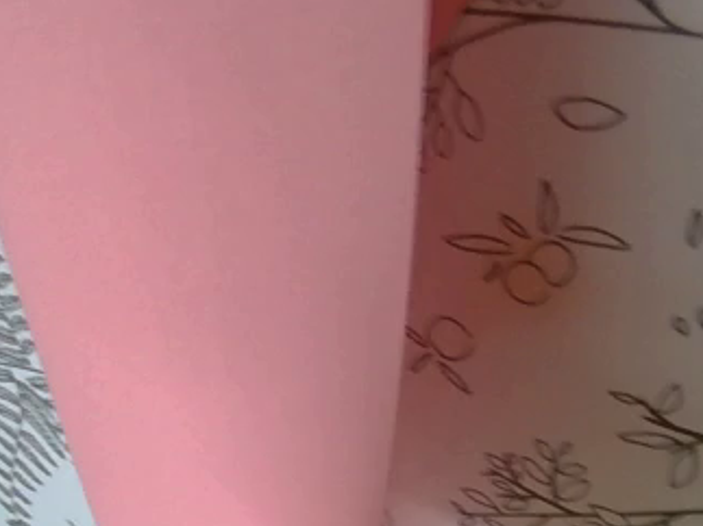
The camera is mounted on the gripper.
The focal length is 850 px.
Quick check: how far is the doubled paper @ <192, 214> from the point at <588, 216>? Tell me briefly.
Answer: ~0.051m
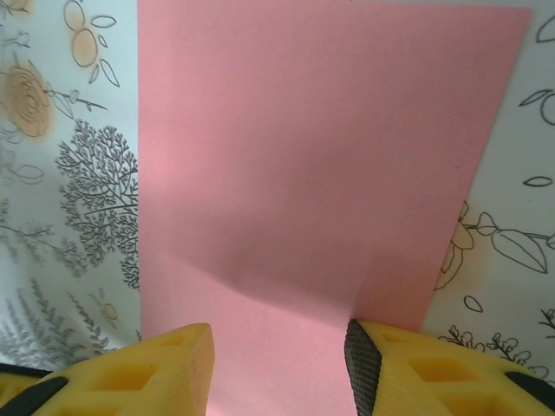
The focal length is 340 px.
Quick check: how far is the point at <444, 237> from the pink sheet @ <321, 156>? Tell me briefly.
Answer: ~0.034m
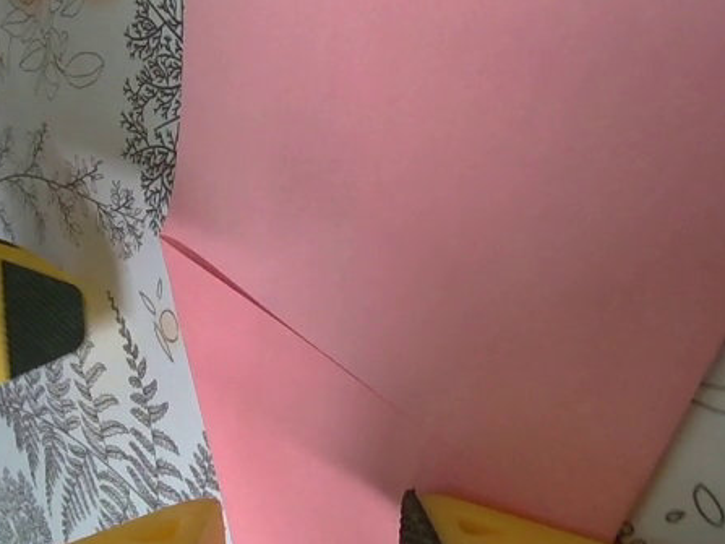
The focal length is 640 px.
Quick check: how far is the point at <49, 481> from the paper @ <484, 138>? Tell me briefly.
Answer: ~0.187m
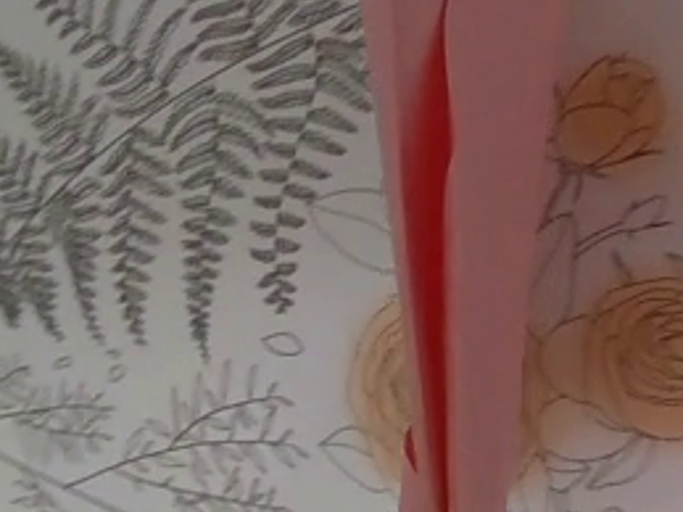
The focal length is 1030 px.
Quick check: how far is the point at <143, 51> from the paper plane @ <462, 167>? Tell me briefly.
Answer: ~0.143m
